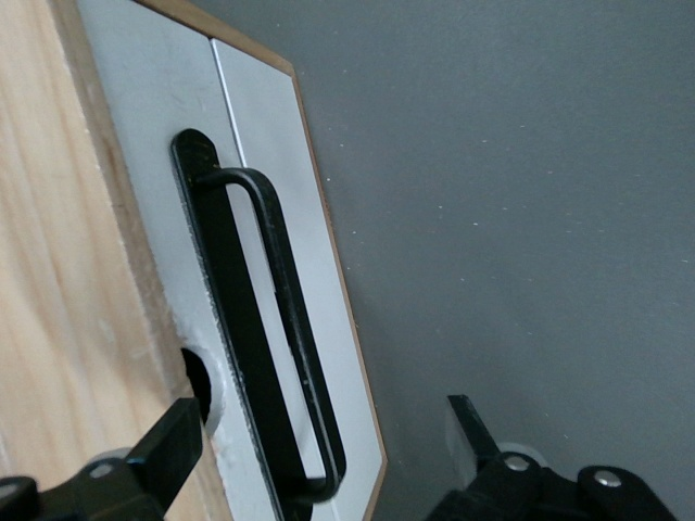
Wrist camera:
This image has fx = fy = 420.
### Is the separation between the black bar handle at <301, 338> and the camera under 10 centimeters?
No

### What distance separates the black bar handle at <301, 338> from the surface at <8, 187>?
About 12.7 centimeters

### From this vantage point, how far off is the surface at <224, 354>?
About 18.9 centimeters

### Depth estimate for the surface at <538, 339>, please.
About 32.0 centimeters

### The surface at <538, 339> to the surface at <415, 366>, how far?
About 9.9 centimeters

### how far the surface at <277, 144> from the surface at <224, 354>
About 15.0 centimeters

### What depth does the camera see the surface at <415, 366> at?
About 35.3 centimeters

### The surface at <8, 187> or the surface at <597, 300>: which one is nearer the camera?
The surface at <8, 187>

